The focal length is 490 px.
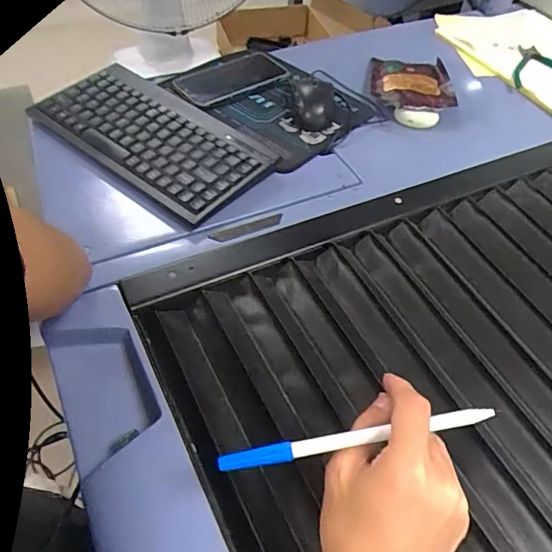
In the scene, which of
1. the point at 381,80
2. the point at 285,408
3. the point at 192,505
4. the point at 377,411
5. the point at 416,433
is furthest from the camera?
the point at 381,80

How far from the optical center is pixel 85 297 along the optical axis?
466mm

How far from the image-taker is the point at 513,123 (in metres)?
0.712

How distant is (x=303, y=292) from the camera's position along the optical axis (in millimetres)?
500

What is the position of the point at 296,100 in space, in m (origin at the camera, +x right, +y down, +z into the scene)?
(0.028, -0.238, 0.673)

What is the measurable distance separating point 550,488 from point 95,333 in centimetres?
40.7

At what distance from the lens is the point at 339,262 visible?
52.7cm

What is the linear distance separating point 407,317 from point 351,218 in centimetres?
13.8

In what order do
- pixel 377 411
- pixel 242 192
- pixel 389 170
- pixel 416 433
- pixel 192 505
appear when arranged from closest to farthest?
pixel 416 433, pixel 377 411, pixel 192 505, pixel 242 192, pixel 389 170

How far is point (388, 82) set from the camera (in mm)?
759

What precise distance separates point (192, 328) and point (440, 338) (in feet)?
0.784

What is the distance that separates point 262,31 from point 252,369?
120.6 centimetres

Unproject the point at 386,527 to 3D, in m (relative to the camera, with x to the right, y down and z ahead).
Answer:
(0.060, 0.136, 0.269)

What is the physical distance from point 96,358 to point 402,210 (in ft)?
1.221

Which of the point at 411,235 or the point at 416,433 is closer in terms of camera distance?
the point at 416,433

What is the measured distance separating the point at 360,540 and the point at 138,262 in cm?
33.5

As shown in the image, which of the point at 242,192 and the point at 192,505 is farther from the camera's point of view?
the point at 242,192

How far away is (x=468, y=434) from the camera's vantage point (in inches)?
15.89

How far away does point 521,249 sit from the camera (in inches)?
21.24

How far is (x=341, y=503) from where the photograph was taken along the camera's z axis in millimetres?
286

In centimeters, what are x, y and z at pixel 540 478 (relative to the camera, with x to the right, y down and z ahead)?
(21.6, 16.6, 40.4)

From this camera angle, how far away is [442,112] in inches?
28.63

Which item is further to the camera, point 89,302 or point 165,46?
point 165,46
